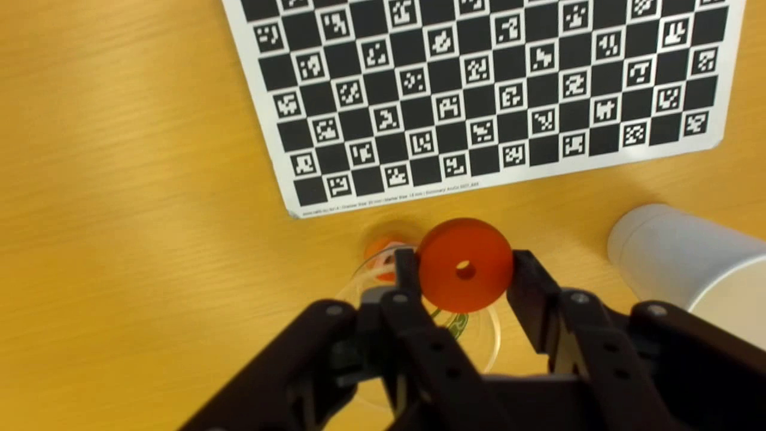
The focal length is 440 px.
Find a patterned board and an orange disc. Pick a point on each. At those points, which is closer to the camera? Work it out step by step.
Patterned board: pixel (426, 97), depth ≈ 27.7 cm
Orange disc: pixel (464, 250), depth ≈ 15.9 cm
Depths: 15.9 < 27.7
Closer: orange disc
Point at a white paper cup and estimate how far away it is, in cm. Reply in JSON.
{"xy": [690, 264], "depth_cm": 24.3}
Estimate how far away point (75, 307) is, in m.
0.34
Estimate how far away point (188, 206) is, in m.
0.31
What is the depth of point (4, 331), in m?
0.35
